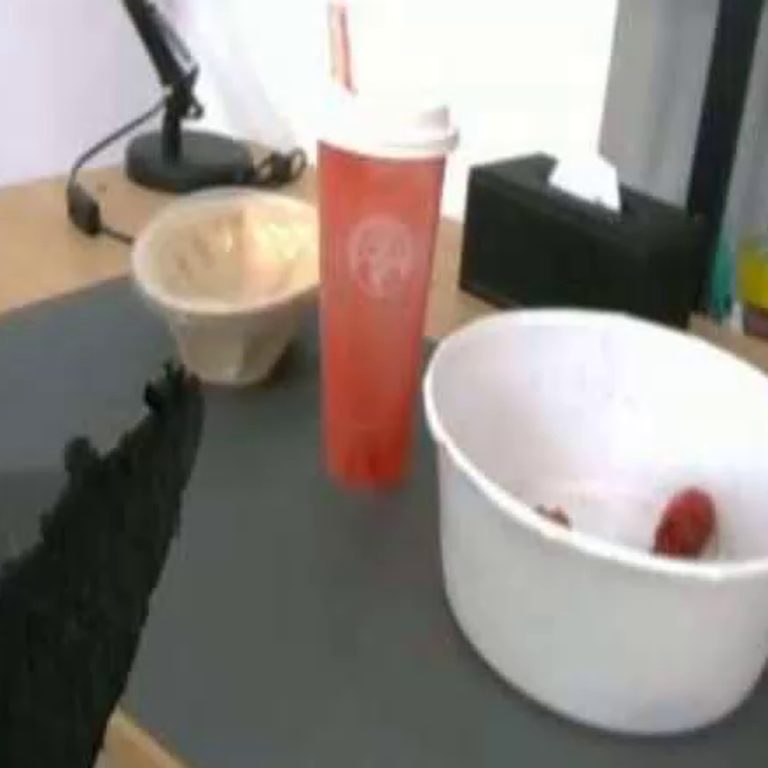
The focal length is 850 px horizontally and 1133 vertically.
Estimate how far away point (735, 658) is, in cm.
41.7
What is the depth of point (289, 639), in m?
0.454
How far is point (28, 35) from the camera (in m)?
1.248
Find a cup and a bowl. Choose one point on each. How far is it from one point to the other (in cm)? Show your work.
Cup: at (382, 154), depth ≈ 47.9 cm
Bowl: at (581, 411), depth ≈ 57.8 cm
Offset in the image plane ≈ 16.5 cm
Depth offset = 57.8 − 47.9 = 9.9 cm
Total distance = √(offset in the image plane² + depth offset²) = √(16.5² + 9.9²) = 19.2 cm
